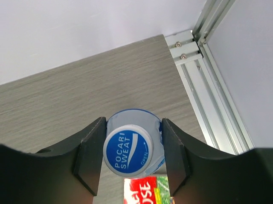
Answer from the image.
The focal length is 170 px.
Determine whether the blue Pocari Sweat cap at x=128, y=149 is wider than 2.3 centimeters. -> Yep.
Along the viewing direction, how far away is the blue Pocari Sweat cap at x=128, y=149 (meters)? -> 0.117 meters.
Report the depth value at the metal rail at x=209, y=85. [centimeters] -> 33.6 centimeters.
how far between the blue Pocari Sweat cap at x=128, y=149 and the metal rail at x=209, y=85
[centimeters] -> 27.4 centimeters.
